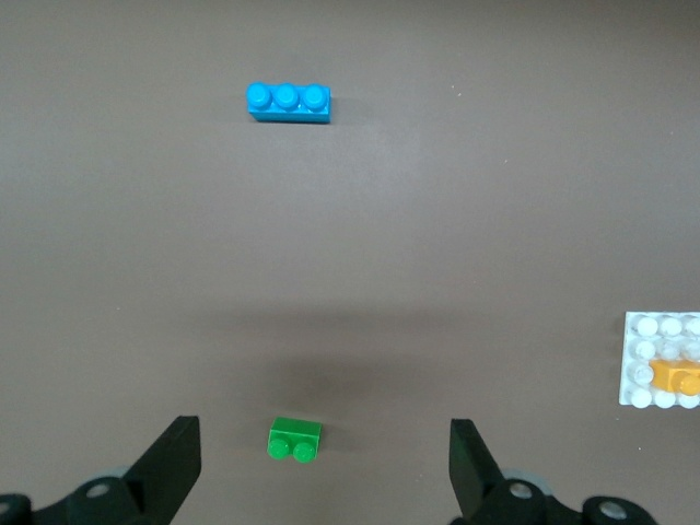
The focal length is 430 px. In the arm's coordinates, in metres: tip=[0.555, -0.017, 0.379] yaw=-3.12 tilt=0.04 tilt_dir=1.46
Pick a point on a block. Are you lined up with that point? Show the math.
Block: pixel (286, 103)
Spot straight below the gripper: (347, 276)
Error right in the picture ≈ -0.063 m
Error up in the picture ≈ 0.204 m
Picture right, in the arm's axes = (cos(yaw), sin(yaw)) = (cos(-3.12), sin(-3.12)) = (-1.000, -0.022)
Picture up, in the arm's axes = (-sin(yaw), cos(yaw)) = (0.022, -1.000)
Move = error right × picture right + error up × picture up = -0.063 × (-1.000, -0.022) + 0.204 × (0.022, -1.000) = (0.067, -0.203) m
Target = tip + move = (0.555, -0.017) + (0.067, -0.203) = (0.622, -0.220) m
Length of the move = √(0.067² + (-0.203)²) = 0.214 m
Lined up (within 0.02 m)? 0.214 ≥ 0.02, so no
